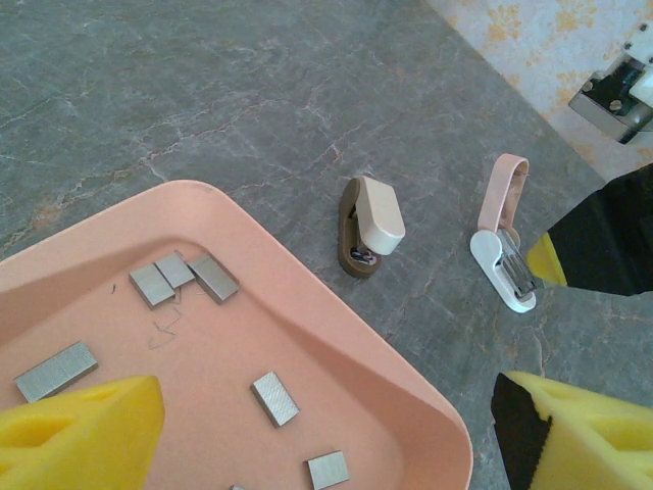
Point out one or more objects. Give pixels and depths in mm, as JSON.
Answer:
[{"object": "stapler", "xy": [504, 251], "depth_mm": 293}, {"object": "salmon-pink tray", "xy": [337, 306], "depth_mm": 181}]

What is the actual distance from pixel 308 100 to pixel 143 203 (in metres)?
0.203

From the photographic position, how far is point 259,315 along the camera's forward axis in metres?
0.208

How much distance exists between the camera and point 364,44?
0.435 metres

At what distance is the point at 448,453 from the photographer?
17.4cm

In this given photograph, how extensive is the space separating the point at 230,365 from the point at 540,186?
37.4cm

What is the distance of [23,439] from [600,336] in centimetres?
37.1

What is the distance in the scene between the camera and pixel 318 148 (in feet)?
1.004

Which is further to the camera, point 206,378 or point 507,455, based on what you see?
point 206,378

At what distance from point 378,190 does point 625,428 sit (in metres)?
0.196

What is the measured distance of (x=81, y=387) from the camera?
0.161m

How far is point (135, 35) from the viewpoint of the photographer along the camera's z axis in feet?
0.968

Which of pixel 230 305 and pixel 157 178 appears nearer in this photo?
pixel 230 305

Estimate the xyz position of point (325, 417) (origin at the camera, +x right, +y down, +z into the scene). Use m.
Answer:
(0.002, 0.083, 0.193)

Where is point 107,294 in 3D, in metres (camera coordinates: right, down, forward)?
(-0.099, 0.022, 0.185)

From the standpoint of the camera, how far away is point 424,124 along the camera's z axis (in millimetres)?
391

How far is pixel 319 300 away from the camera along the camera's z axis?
0.186 meters

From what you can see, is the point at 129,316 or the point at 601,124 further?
the point at 601,124
